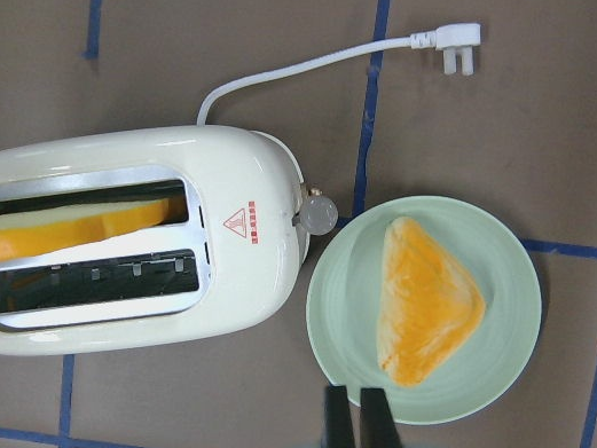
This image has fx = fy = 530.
For the spot at column 447, row 301 versus the spot at column 156, row 375, closer to the camera is the spot at column 447, row 301.
The z-distance from the camera to the spot at column 376, row 142 is 0.45 m.
In camera coordinates, the spot at column 405, row 160 has a depth of 0.45 m.
